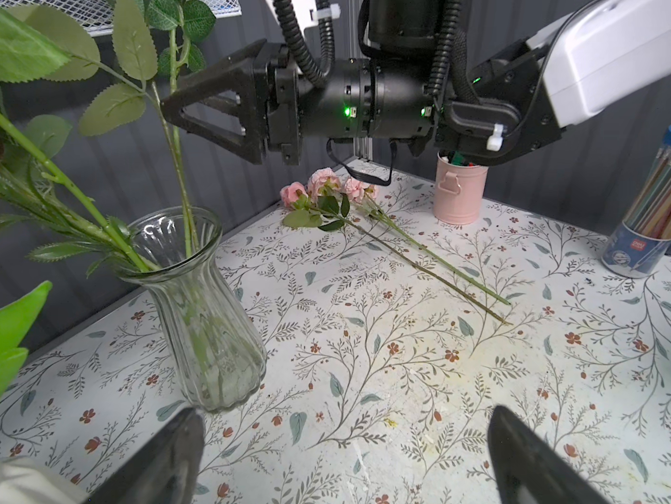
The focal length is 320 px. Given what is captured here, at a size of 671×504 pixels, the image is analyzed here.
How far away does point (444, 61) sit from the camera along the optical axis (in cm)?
20.9

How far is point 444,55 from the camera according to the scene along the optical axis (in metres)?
0.205

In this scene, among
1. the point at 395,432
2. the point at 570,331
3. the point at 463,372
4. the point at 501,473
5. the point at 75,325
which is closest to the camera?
the point at 501,473

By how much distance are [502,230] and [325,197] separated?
34.3cm

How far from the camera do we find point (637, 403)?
0.361 meters

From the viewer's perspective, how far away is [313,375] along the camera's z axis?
0.419 meters

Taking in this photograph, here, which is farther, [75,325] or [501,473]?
[75,325]

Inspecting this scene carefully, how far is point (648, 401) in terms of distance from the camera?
0.363 metres

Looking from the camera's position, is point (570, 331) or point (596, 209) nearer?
point (570, 331)

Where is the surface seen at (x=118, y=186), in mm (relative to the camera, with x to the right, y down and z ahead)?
(-335, -96, 505)

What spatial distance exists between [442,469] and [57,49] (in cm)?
42.5

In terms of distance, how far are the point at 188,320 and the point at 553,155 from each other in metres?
0.685

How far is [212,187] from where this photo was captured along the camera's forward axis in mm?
617

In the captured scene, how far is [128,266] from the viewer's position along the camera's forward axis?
265 mm

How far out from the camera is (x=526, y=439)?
7.9cm

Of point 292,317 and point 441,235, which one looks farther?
point 441,235

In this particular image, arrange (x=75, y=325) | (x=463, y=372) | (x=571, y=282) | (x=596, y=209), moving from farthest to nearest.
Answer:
1. (x=596, y=209)
2. (x=75, y=325)
3. (x=571, y=282)
4. (x=463, y=372)

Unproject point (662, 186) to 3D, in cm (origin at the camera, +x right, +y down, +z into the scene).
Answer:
(42.7, -8.1, 41.0)

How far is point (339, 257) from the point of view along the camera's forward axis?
1.897 ft

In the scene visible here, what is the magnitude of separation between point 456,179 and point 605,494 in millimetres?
423

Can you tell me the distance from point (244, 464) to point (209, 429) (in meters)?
0.060

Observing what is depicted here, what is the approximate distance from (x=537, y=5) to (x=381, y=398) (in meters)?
0.632

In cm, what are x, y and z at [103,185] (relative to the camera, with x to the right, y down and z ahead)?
(-34.8, -9.5, 49.1)
